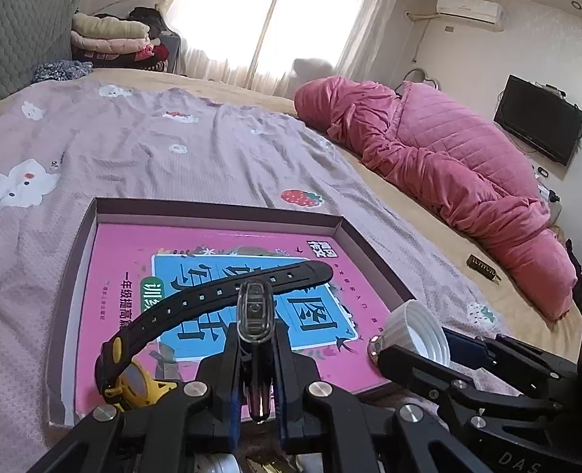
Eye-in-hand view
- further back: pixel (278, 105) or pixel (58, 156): Pixel (278, 105)
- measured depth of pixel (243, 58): 2.379 metres
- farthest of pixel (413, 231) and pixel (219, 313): Pixel (413, 231)
